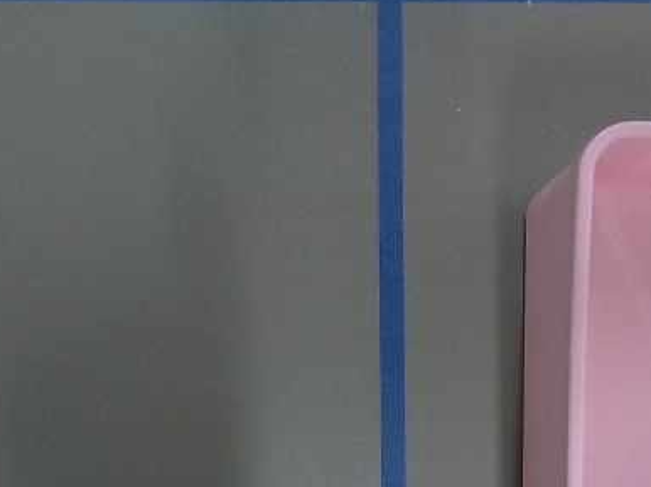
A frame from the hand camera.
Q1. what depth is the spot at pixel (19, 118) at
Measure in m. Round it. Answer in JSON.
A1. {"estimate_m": 0.32}

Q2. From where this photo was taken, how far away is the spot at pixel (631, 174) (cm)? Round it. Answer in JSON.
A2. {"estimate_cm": 29}

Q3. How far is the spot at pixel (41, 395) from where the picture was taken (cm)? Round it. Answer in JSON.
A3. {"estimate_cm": 32}

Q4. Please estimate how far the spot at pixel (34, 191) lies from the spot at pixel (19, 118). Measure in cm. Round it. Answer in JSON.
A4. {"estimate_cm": 3}

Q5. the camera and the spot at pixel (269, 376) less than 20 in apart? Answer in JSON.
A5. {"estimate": true}

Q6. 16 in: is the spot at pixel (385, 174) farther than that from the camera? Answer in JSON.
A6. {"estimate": false}

